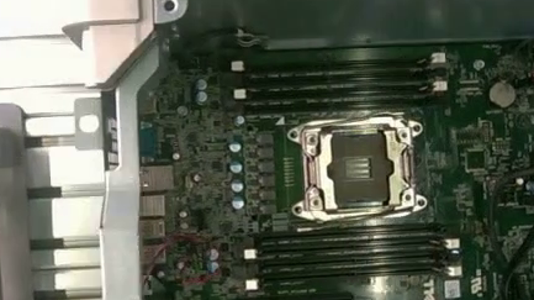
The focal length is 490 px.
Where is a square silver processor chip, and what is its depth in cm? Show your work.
Position in the image: (358, 162)
Edge pixels: (303, 172), (412, 164)
Apparent size = sqrt((412 - 303)**2 + (172 - 164)**2) = 109 px
Real size ~ 8.2 cm
Depth = focal length * real size / apparent size = 490 * 8.2 / 109 = 36.9 cm
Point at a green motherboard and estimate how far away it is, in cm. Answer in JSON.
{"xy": [374, 289], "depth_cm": 36.2}
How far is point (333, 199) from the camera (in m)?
0.35
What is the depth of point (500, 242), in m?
0.36
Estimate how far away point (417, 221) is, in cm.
36.3
